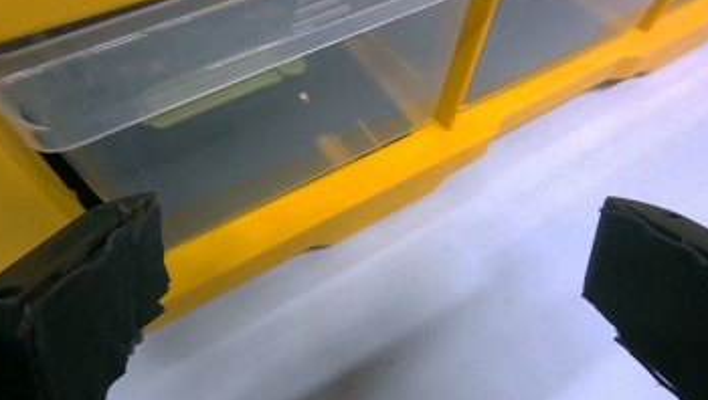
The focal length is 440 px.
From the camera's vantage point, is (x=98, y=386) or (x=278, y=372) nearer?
(x=98, y=386)

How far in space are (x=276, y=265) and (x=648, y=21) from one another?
199 mm

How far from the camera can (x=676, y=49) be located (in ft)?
0.73

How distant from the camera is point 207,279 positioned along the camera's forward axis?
13.1 cm

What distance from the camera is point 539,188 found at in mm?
186

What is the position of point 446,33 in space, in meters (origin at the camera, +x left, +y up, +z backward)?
(-0.027, 0.049, -0.129)

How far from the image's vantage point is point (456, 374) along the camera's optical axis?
0.474 ft

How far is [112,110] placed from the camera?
73 mm

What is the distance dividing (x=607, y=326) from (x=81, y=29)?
0.571ft

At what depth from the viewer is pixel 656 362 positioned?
0.261ft

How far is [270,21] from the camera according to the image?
0.08m

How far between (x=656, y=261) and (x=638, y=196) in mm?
129

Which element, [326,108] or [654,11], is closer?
[326,108]

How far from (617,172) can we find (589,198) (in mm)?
22

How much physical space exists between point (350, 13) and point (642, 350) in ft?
0.28

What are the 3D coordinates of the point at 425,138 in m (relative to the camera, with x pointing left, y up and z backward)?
(-0.026, 0.023, -0.165)

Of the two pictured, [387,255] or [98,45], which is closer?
[98,45]

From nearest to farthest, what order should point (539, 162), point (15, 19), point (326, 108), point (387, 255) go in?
point (15, 19), point (326, 108), point (387, 255), point (539, 162)

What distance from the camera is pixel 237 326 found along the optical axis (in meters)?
0.15

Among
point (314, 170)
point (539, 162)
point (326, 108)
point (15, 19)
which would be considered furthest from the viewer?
point (539, 162)

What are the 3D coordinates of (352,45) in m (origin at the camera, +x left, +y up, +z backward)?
(0.000, 0.038, -0.108)

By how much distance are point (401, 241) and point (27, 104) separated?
12.8 cm

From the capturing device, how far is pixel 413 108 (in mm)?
151
